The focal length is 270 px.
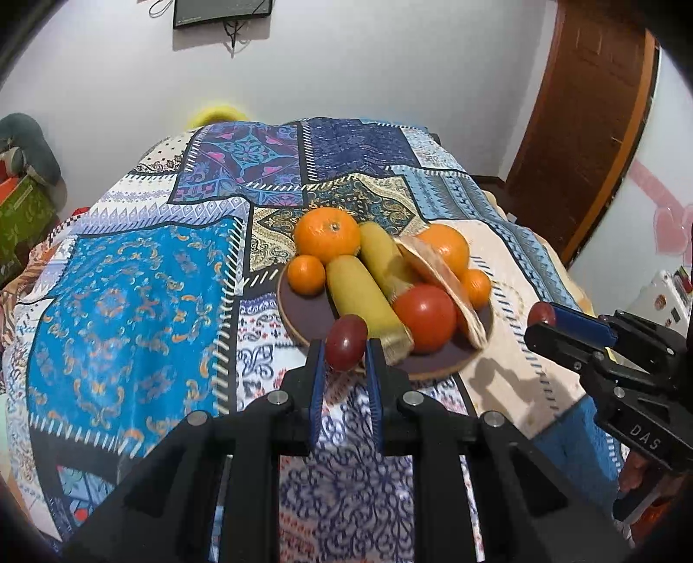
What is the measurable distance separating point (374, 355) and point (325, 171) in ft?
1.188

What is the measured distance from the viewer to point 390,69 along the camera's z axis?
1010 mm

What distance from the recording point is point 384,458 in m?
0.149

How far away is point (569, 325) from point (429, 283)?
109 millimetres

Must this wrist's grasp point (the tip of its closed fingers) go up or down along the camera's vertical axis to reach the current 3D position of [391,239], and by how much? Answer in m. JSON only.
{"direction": "up", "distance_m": 0.073}

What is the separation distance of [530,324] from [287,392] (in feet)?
0.430

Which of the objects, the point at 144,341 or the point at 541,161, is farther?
the point at 541,161

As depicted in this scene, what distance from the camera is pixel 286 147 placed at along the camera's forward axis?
42.4 cm

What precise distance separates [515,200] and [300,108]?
1753 millimetres

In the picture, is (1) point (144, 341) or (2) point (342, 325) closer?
(2) point (342, 325)

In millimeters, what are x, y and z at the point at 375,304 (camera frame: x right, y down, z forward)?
(18, 17, 175)

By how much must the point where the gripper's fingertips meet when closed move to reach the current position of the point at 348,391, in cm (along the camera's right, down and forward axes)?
(0.1, 4.5, 4.9)

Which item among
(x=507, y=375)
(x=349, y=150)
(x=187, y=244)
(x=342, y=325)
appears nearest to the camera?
(x=342, y=325)

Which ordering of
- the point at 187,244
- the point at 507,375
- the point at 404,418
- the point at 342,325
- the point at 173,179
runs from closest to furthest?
the point at 404,418, the point at 342,325, the point at 507,375, the point at 187,244, the point at 173,179

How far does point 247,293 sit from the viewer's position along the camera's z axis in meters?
0.228

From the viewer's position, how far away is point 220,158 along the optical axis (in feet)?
1.110

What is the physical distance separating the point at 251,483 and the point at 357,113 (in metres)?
1.419

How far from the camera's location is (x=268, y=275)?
0.242 meters

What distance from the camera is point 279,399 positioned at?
79 millimetres

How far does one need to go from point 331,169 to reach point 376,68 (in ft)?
3.414

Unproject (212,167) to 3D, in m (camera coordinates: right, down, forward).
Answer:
(-0.196, -0.162, 0.325)

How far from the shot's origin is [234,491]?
0.042 meters

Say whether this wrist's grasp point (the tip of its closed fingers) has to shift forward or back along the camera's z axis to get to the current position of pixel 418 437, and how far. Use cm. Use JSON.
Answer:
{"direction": "back", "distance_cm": 6.5}

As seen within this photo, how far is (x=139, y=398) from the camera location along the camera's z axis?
0.433ft

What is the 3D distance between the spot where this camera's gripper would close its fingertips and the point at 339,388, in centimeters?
6.4

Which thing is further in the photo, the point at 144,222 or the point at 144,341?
the point at 144,222

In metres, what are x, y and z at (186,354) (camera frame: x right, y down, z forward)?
(-0.126, 0.059, 0.175)
